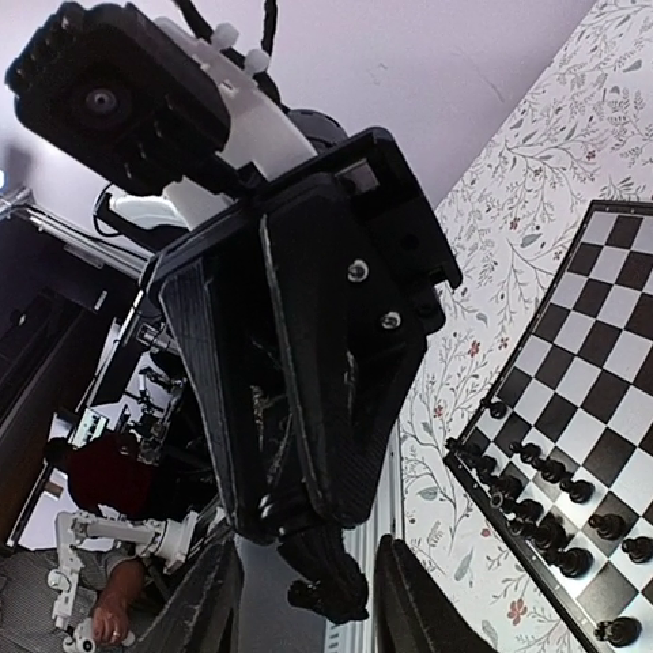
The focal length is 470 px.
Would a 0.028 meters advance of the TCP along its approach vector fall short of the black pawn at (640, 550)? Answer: yes
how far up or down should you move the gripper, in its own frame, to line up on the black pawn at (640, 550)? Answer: down: 0.106 meters
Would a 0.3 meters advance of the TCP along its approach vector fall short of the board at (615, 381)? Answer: no
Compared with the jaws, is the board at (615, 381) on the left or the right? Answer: right
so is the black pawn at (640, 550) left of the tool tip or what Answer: no
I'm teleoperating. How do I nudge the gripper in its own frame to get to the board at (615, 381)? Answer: right: 0.215 meters, down: 0.061 meters, forward: 0.160 meters
